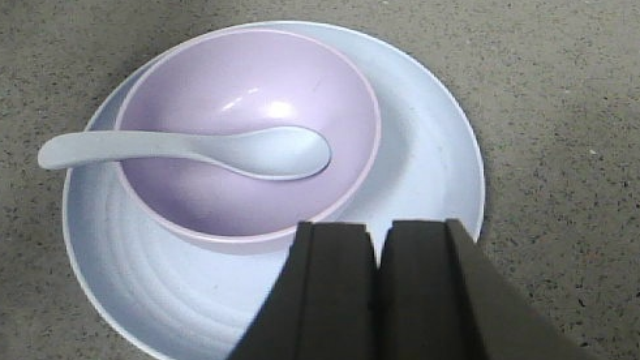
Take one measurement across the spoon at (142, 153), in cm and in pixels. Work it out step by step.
Actual size ≈ 15.0 cm
Endpoints: (38, 153), (330, 153)
Size in pixels = 330 - 38 = 292 px
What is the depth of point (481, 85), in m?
0.44
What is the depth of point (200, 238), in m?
0.29
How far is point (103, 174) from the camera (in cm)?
35.4
